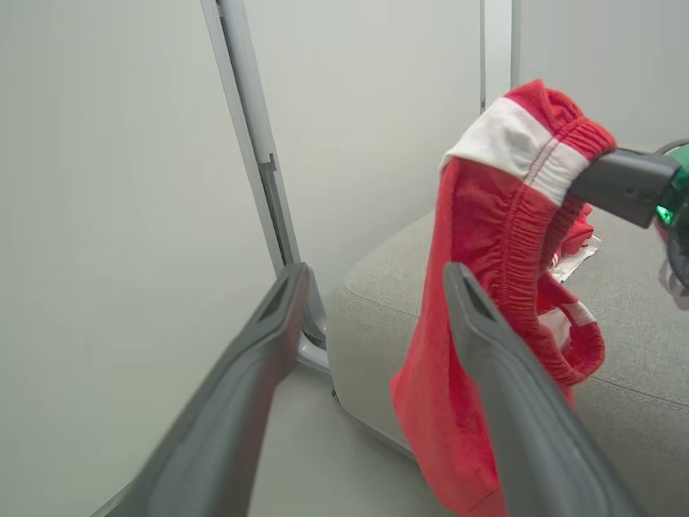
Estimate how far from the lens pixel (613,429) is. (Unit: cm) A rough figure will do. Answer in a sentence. It's about 28cm away.
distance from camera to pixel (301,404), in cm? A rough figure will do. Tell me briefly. Roughly 79cm from the viewpoint.
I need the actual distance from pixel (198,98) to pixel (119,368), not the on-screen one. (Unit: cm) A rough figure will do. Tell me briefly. About 44cm apart.
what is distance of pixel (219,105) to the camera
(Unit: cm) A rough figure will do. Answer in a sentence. Pixel (219,105) sits about 61cm away.
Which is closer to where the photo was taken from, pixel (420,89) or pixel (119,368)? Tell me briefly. Pixel (119,368).
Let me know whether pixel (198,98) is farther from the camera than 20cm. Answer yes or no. yes
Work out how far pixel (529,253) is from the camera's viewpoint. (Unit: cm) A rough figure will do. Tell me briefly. Somewhere near 13cm.
